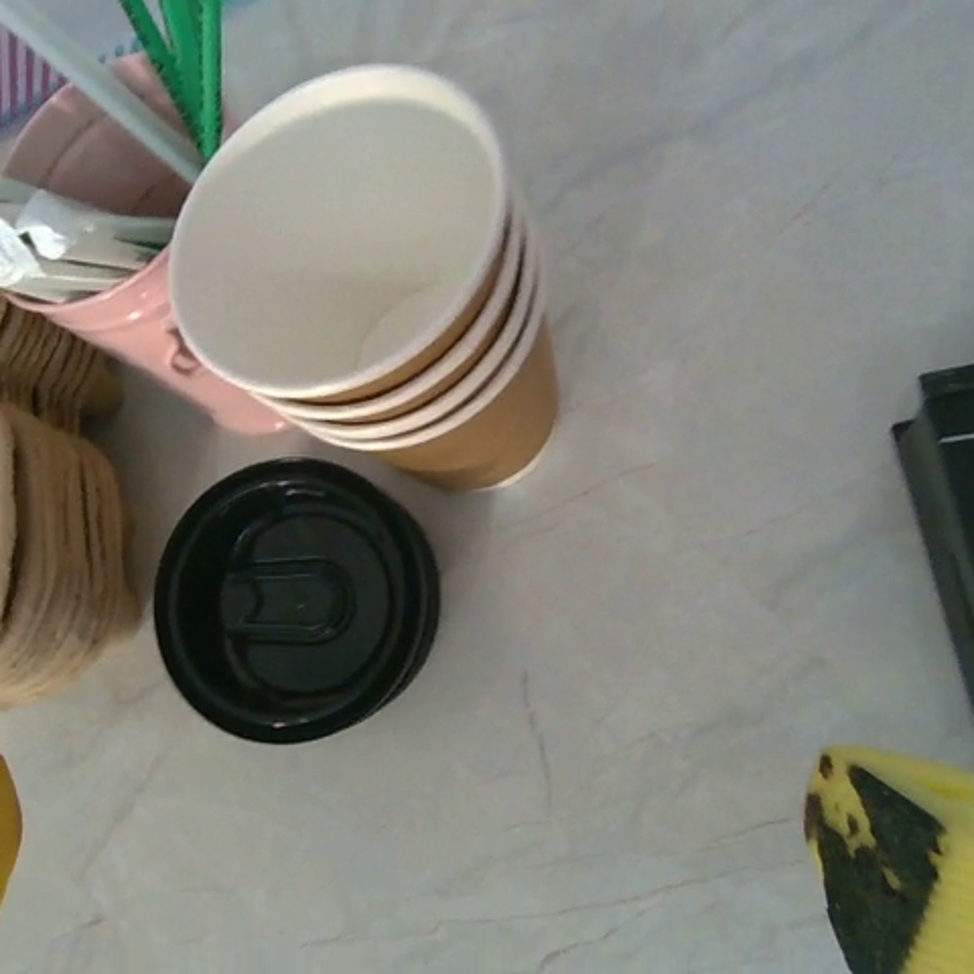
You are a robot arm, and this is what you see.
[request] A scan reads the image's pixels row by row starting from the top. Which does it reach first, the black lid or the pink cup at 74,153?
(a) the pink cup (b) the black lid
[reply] a
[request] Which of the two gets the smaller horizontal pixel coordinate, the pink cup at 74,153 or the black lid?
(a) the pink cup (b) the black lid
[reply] a
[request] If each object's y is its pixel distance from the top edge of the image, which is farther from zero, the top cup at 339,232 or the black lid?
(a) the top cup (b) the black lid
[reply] b
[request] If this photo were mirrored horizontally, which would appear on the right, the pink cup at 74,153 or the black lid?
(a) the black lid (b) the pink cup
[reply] b
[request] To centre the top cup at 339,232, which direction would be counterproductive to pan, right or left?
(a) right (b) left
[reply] a
